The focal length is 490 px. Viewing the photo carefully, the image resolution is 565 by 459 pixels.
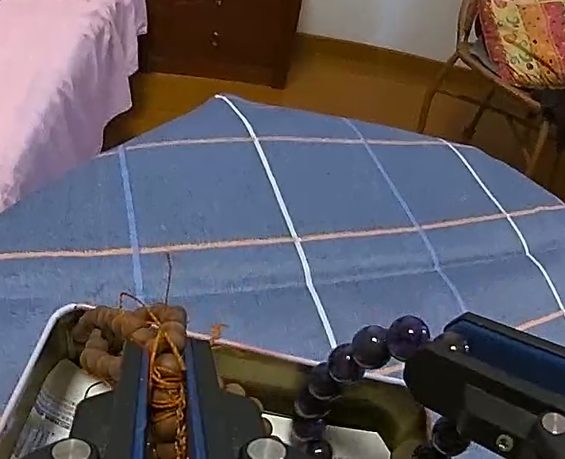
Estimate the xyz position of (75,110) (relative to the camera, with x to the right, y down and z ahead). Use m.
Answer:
(-0.340, -0.204, 0.752)

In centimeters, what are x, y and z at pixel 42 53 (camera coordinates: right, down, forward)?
(-39.0, -30.3, 71.3)

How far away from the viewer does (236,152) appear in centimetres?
32.0

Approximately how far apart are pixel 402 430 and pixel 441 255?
14.6cm

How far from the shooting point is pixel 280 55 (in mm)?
1610

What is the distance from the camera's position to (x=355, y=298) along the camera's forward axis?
26.4 centimetres

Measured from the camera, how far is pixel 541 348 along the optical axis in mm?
120

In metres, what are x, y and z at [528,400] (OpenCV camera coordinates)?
(0.062, 0.039, 0.102)

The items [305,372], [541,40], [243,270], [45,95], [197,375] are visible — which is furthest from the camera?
[541,40]

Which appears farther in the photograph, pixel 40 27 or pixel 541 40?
pixel 541 40

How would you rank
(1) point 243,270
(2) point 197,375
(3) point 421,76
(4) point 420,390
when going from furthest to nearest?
(3) point 421,76
(1) point 243,270
(4) point 420,390
(2) point 197,375

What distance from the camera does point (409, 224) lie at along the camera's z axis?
318 mm

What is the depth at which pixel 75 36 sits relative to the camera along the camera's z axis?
2.647ft

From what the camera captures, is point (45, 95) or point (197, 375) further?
point (45, 95)

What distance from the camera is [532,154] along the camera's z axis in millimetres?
1196

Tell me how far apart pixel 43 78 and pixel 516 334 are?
0.73m

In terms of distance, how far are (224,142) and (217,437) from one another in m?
0.26

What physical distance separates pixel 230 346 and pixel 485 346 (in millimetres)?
91

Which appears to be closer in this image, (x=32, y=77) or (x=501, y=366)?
(x=501, y=366)

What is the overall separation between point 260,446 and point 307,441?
0.368 feet

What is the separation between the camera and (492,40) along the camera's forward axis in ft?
4.20

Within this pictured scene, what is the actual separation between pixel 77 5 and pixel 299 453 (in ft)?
3.51

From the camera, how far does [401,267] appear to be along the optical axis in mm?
290
